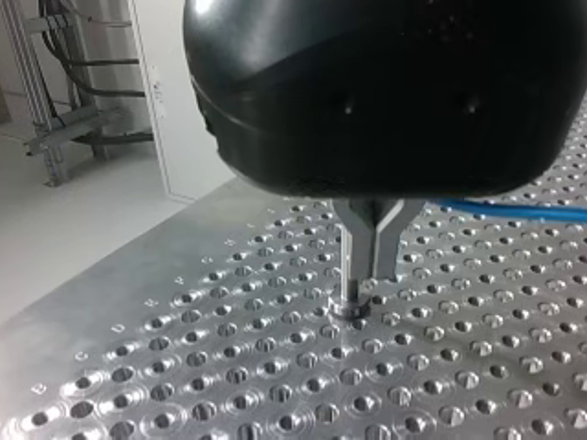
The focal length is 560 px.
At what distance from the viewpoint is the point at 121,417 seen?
0.675 feet

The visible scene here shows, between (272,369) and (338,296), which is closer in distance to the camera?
(272,369)

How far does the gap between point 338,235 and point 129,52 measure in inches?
70.20

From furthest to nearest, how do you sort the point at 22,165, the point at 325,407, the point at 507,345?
the point at 22,165 > the point at 507,345 > the point at 325,407

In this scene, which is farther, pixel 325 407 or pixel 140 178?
pixel 140 178

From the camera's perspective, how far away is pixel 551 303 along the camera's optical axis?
0.250 meters

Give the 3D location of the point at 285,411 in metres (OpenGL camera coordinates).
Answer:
(-0.003, -0.071, -0.204)

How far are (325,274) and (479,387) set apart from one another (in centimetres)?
9.7

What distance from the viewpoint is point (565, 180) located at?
35.6 centimetres

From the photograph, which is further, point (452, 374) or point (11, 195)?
point (11, 195)

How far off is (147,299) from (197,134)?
1.423 metres

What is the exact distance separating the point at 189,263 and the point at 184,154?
1.460m

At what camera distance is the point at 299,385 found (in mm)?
215

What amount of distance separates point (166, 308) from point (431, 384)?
0.123m

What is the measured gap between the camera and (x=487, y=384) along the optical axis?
0.210m

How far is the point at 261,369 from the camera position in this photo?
0.223 m

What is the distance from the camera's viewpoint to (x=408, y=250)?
293 millimetres

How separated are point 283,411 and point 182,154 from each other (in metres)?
1.568

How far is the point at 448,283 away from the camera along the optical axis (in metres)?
0.267

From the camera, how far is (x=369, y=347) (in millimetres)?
234

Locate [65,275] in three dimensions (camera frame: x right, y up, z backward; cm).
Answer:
(-58.7, -14.5, -148.0)

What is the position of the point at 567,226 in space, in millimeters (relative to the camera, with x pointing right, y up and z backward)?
(156, -4, -308)

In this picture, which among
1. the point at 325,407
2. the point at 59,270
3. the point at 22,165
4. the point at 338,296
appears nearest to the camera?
the point at 325,407
